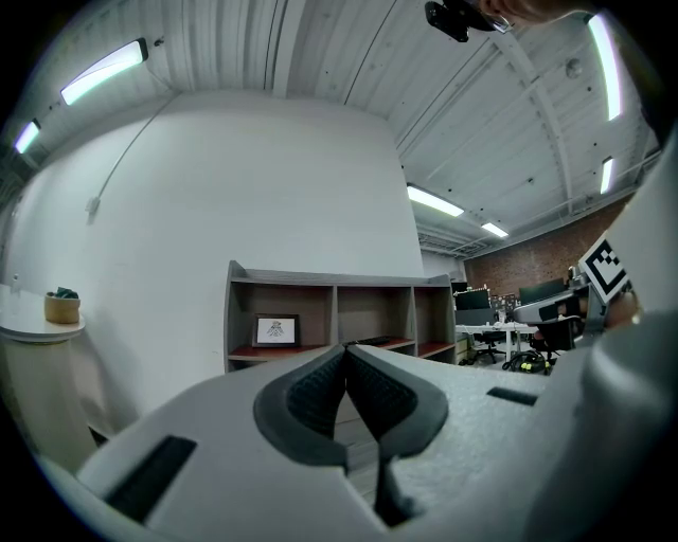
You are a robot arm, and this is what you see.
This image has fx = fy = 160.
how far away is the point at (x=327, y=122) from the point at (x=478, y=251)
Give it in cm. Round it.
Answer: about 531 cm
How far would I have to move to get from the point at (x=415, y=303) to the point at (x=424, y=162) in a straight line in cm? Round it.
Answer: about 188 cm
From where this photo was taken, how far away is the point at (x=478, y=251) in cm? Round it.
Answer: about 399 cm
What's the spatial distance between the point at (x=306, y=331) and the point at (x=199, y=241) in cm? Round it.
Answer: about 53 cm
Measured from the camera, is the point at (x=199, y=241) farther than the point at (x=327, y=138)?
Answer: no
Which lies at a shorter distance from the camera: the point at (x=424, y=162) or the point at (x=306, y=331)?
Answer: the point at (x=306, y=331)
